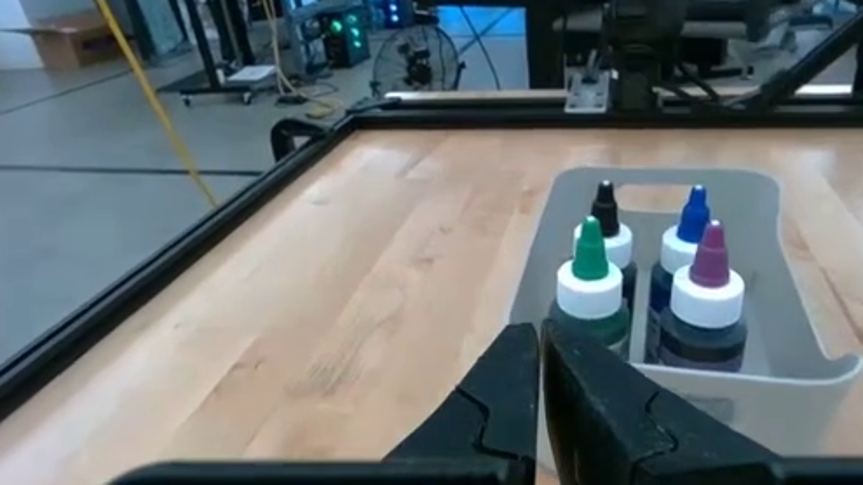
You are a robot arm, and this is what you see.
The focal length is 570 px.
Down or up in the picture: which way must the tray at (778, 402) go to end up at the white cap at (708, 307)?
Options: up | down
up
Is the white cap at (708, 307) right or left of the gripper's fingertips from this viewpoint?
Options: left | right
right
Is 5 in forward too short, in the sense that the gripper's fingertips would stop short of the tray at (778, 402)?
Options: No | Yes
No
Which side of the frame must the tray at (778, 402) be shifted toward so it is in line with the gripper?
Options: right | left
left
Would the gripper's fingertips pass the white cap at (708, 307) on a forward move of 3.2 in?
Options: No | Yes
No
